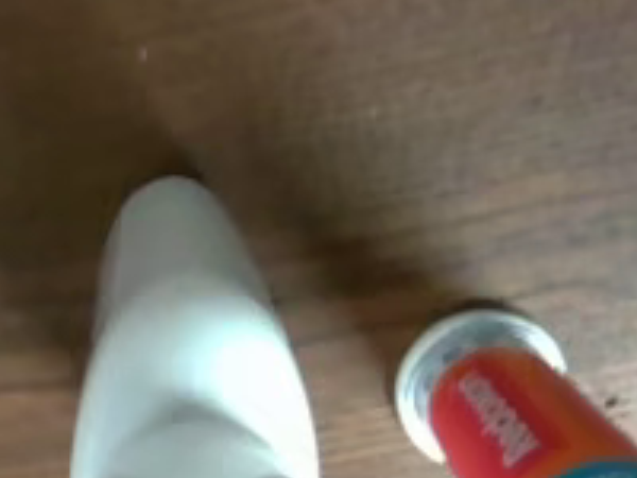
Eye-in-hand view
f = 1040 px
(1) Relative to the camera, is the spot at pixel 183,355 nearer than the spot at pixel 581,103? Format: JSON
Solution: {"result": true}
(2) depth of the spot at pixel 39,62
(Unit: meters) No need to be exact. Format: JSON
Solution: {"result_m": 0.20}
(3) So how far away from us is the spot at pixel 272,250 in this picture? (Unit: meters) No need to be exact. Format: JSON
Solution: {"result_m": 0.22}
(4) How much distance separates the camera from the spot at pixel 603,39? (Unit: meters) No need to be exact. Format: JSON
Solution: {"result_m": 0.22}
